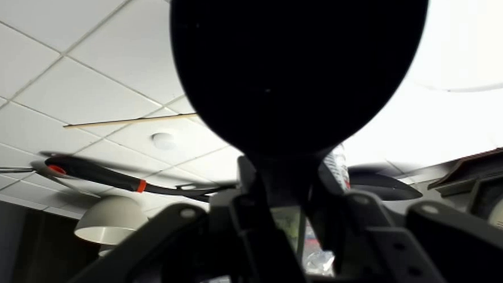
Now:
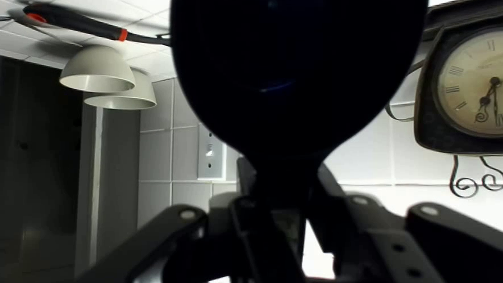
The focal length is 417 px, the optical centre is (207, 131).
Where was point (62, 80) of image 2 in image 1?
[78, 231]
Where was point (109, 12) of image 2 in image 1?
[129, 164]
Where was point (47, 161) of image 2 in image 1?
out of view
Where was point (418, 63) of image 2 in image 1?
hidden
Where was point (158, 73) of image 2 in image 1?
hidden
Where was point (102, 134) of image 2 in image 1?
out of view
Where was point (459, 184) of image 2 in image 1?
out of view
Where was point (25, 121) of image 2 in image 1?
[41, 273]
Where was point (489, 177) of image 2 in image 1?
out of view
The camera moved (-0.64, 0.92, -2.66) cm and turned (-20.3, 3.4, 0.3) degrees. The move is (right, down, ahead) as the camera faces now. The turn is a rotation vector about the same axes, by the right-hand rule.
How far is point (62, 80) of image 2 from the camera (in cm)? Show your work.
Same point in image 1: (78, 231)
Lens distortion: small
With the camera's turn undone = (78, 231) rotated by (20.3, -3.4, -0.3) degrees = (53, 82)
Disparity in x = 53 − 62 = -9 px, too small to triangulate
Depth ≈ 70.4 cm
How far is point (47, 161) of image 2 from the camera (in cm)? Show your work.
Same point in image 1: out of view, so can't triangulate
Depth ≈ 289.8 cm
